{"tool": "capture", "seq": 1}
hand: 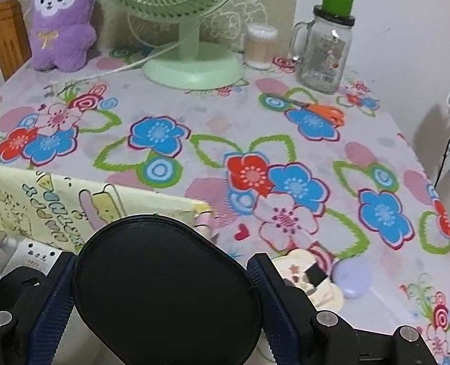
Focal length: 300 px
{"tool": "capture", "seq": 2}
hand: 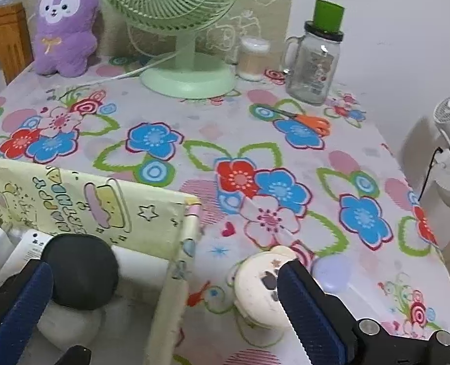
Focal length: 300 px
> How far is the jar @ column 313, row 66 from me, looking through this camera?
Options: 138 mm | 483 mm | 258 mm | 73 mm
483 mm
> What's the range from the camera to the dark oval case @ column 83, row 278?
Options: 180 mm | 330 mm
180 mm
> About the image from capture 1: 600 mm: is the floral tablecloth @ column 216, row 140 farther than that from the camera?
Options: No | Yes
No
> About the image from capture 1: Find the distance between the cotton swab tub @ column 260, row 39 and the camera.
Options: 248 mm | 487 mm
487 mm
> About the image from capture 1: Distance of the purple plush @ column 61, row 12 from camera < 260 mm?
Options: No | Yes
No
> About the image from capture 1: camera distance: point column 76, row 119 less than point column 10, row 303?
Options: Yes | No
No
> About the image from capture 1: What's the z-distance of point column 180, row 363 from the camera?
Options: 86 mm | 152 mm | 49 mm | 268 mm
86 mm
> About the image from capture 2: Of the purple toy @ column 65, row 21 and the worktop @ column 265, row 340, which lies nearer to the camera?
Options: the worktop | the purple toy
the worktop
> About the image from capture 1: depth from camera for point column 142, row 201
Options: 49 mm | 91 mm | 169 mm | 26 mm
169 mm
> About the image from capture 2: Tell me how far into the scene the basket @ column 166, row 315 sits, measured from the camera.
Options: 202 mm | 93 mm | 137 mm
137 mm
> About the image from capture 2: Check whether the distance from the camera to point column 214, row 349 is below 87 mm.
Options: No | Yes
No
